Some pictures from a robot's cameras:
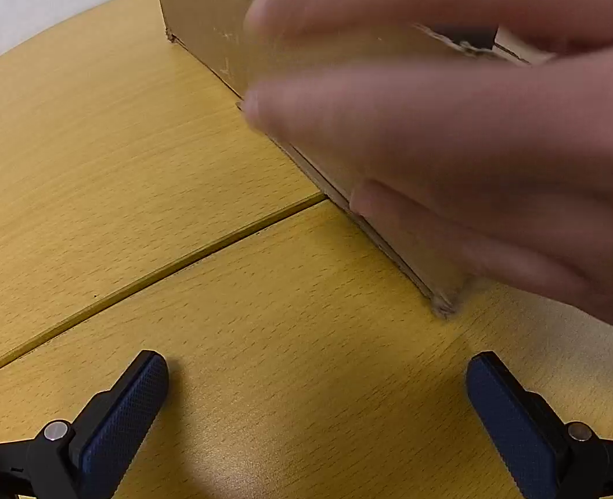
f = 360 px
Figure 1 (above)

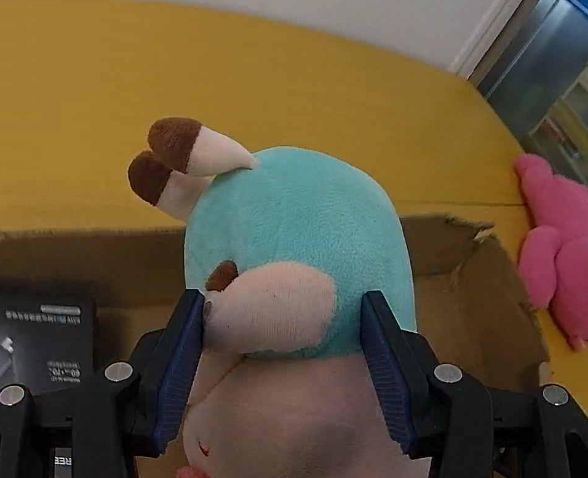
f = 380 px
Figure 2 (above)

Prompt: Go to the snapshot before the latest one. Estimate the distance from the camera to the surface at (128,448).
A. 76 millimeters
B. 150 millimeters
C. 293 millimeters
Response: A. 76 millimeters

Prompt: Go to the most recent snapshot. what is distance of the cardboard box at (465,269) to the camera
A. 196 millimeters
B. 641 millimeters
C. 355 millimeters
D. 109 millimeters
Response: C. 355 millimeters

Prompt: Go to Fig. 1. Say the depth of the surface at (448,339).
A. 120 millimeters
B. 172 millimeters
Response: A. 120 millimeters

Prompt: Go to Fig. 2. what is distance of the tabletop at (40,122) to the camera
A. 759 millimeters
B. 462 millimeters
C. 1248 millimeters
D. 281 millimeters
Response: D. 281 millimeters

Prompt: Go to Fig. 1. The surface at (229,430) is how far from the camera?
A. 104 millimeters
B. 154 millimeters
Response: A. 104 millimeters

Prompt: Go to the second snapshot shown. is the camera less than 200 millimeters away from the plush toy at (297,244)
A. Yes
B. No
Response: A. Yes

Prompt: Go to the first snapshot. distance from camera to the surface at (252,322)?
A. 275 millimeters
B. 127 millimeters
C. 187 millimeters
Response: B. 127 millimeters

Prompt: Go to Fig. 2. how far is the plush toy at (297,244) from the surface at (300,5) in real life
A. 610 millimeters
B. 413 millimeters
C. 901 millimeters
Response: A. 610 millimeters

